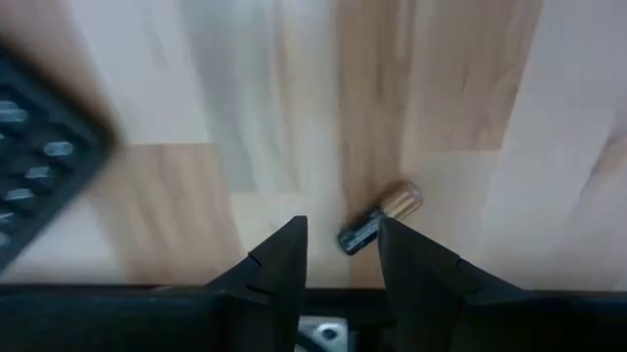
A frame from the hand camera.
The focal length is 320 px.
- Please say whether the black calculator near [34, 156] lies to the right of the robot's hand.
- No
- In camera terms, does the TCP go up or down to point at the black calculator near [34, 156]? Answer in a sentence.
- In this camera frame, the fingers aim at the black calculator near [34, 156] once they move up.
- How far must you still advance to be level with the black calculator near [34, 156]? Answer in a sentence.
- Depth-wise, along the approach, the black calculator near [34, 156] lies in front of the fingers by 3.8 cm.
